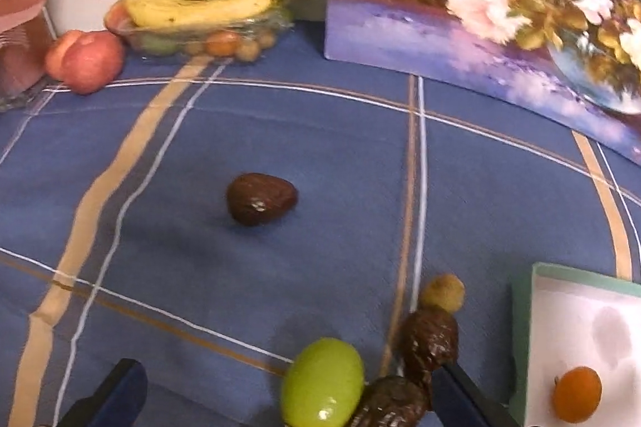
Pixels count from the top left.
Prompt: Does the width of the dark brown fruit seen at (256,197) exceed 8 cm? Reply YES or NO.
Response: NO

